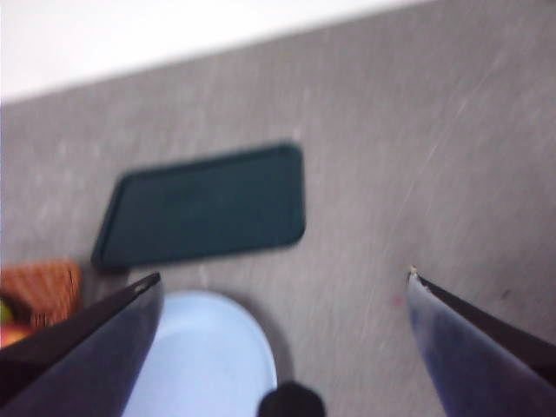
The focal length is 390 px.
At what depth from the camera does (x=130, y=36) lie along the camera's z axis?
0.72 metres

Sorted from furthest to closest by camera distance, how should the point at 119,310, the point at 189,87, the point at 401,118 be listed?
1. the point at 189,87
2. the point at 401,118
3. the point at 119,310

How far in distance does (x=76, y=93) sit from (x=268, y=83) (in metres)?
0.40

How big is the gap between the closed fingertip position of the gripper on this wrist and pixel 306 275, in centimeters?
27.4

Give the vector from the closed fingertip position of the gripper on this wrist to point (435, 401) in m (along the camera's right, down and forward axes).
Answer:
(0.118, 0.126, 0.174)

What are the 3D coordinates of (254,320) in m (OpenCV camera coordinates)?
(-0.031, 0.112, 0.390)

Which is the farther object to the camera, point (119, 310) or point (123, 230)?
point (123, 230)

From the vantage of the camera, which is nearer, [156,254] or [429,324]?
[429,324]

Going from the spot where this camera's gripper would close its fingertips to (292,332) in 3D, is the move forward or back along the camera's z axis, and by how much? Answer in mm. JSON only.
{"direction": "forward", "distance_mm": 239}

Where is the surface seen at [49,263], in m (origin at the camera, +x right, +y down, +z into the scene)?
(-0.250, 0.060, 0.418)

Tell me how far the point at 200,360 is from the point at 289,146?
274mm

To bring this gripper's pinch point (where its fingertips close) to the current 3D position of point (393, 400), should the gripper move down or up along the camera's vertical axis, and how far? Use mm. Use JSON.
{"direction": "down", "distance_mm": 129}

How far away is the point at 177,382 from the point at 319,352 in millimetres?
139

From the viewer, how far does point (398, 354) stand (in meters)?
0.34

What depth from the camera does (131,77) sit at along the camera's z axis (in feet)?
2.40

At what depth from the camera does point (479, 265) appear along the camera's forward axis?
1.192ft

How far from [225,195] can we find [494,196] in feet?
0.98

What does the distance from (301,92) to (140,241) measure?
0.31 meters

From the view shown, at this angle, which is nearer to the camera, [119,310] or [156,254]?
[119,310]

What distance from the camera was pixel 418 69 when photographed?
53.8 cm

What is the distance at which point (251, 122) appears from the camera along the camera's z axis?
562 mm

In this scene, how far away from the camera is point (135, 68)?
747 mm

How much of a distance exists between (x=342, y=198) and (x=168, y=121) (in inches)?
12.80

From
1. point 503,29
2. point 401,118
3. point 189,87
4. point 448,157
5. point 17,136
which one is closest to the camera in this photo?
point 448,157

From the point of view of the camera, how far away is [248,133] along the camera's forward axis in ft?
1.80

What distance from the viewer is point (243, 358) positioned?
1.217 ft

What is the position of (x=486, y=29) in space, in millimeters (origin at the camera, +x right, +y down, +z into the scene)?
(282, -250, 550)
